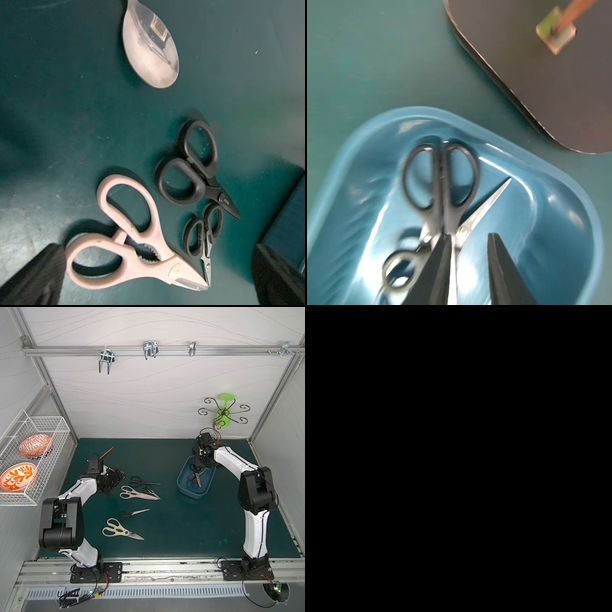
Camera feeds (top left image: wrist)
- By how much should the gripper move forward to bring its tips level with the metal spoon seen at [151, 49]? Roughly is fine.
- approx. 0.08m
- How far should you strafe to line up with the pink-handled shears seen at [132, 243]? Roughly is fine.
- 0.02m left
- Aligning with the metal spoon seen at [151, 49]. Lateral correction? Vertical correction? Roughly is fine.
- 0.00m left / 0.08m up
- What is the depth value of the pink-handled shears seen at [132, 243]? Roughly is fine.
- approx. 0.17m
